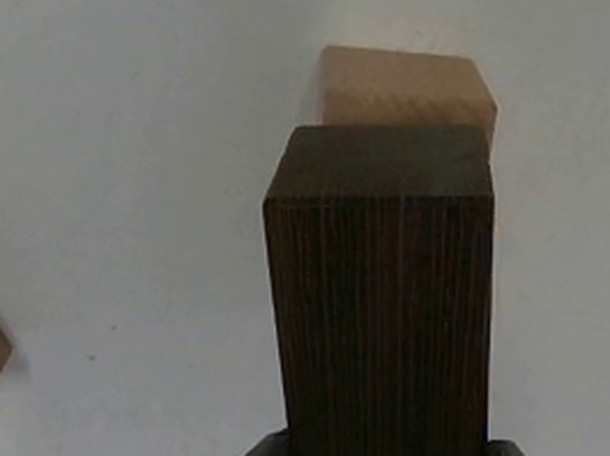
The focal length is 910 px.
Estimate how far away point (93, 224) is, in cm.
19.1
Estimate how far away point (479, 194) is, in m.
0.118
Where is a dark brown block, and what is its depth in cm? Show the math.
Location: (376, 215)
Opposite edges: (279, 333), (489, 333)
Size in pixels = 489 − 279 = 210 px
Physical size ≈ 3.0 cm
Depth = focal length × physical size ÷ size in pixels = 910 × 3.0 ÷ 210 = 13.0 cm
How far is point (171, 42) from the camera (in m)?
0.173
